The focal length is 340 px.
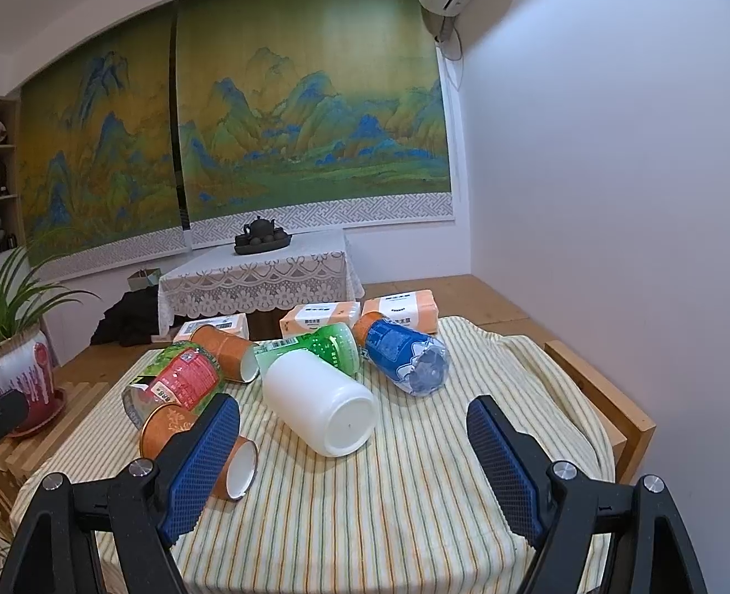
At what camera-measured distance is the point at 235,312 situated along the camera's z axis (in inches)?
46.49

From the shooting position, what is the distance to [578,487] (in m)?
0.061

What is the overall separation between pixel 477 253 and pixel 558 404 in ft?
5.146

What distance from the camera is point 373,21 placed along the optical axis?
4.805ft

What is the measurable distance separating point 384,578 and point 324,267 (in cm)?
103.1

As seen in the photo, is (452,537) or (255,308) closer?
(452,537)

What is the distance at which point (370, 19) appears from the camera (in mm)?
1460

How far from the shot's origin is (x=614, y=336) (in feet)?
2.606

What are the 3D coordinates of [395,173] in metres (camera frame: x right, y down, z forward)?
(0.168, -0.662, 1.752)

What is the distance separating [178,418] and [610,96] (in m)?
1.102

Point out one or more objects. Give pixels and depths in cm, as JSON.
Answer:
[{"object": "white jar", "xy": [323, 401], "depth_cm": 26.4}]

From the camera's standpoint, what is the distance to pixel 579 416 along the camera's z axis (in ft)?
0.996

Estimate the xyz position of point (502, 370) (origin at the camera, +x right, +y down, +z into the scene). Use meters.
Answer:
(0.171, 0.090, 0.395)

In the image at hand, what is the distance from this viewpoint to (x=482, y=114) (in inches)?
55.75

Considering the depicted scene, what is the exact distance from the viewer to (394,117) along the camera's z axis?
1656mm

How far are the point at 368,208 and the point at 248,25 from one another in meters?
1.321

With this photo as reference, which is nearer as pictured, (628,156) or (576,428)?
(576,428)

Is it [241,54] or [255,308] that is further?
[241,54]
